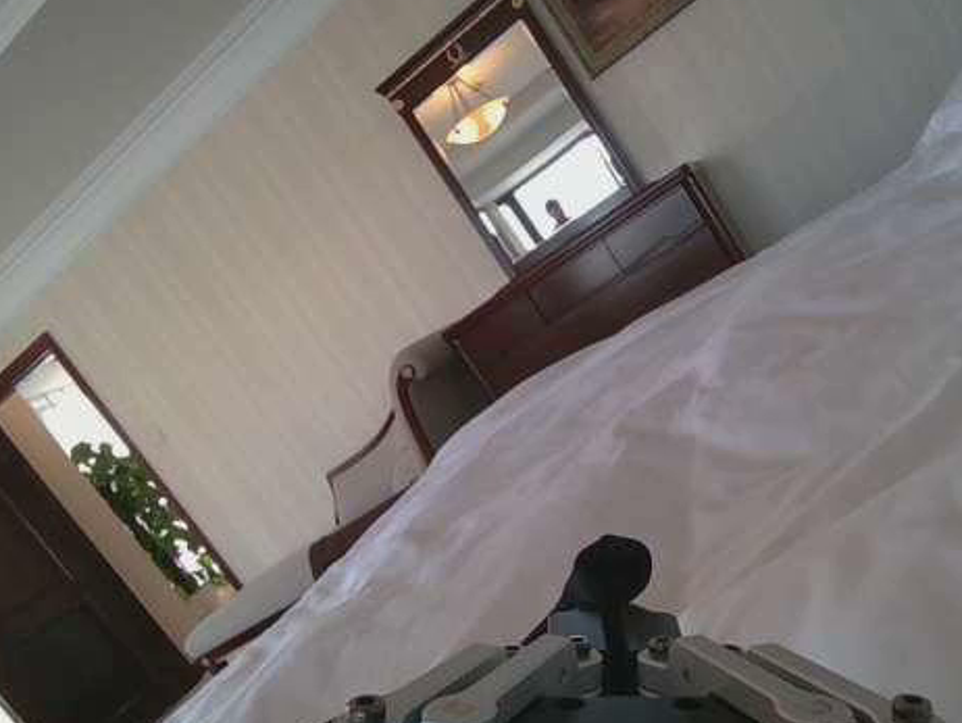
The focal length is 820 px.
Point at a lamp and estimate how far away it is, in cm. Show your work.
Location: (479, 121)
Opposite edges: (452, 110), (507, 110)
Size in pixels = 507 - 452 = 55 px
Real size ≈ 23.2 cm
Depth = focal length × real size / size in pixels = 820 × 23.2 / 55 = 345.9 cm
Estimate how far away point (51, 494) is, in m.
4.795
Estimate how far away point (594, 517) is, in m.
0.561
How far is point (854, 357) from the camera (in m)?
0.543
